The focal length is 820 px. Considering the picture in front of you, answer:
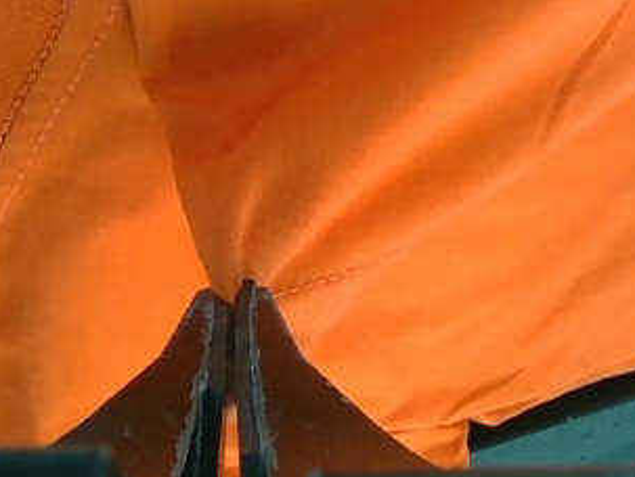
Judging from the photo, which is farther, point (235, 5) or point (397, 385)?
point (397, 385)

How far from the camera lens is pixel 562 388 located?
15.33 inches

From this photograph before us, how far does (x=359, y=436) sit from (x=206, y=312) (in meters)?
0.049

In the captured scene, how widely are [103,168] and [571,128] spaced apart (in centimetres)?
12.0

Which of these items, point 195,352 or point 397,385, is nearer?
point 195,352

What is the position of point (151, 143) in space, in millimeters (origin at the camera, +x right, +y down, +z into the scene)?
(-40, -23, 193)

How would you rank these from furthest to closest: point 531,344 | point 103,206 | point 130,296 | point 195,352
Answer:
point 531,344, point 130,296, point 103,206, point 195,352

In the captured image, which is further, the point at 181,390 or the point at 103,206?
the point at 103,206

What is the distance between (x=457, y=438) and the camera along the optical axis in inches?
14.03

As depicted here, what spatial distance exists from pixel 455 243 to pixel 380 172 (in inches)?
3.96

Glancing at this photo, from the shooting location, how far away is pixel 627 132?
288mm

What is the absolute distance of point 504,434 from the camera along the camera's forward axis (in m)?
0.390

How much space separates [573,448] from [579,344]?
92mm

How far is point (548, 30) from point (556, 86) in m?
0.020

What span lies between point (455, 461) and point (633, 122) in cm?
16.3

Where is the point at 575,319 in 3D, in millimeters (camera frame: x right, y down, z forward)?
(103, 32, 345)

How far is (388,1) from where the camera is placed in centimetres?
18.4

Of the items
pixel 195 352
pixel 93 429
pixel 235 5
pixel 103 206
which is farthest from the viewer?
pixel 103 206

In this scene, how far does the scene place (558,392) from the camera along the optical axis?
1.270 ft

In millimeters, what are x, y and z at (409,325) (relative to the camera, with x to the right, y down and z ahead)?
(31, 30, 289)

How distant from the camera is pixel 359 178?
0.177 m

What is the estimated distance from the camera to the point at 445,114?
0.610ft

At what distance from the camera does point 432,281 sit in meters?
0.282
